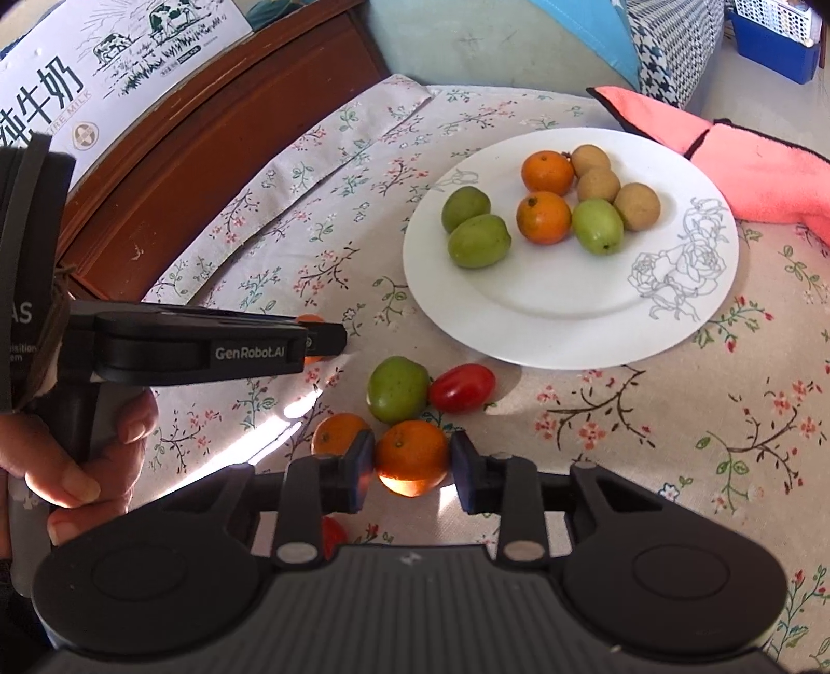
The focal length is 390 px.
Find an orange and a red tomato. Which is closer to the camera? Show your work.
Orange: pixel (413, 452), depth ≈ 13.0 cm
Red tomato: pixel (462, 389), depth ≈ 17.0 cm
Depths: 13.0 < 17.0
Closer: orange
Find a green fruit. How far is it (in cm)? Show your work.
Location: (399, 382)
Opposite edges: (367, 387), (427, 394)
Span in the image = √((427 - 367)² + (394 - 387)²) = 60 px
Real span ≈ 2.8 cm
Depth = focal length × real span / span in the image = 390 × 2.8 / 60 = 18.2 cm
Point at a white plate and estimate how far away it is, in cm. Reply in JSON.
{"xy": [551, 307], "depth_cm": 18.4}
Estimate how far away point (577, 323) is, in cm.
17.0
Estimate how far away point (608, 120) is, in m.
0.261
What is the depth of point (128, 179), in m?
0.269
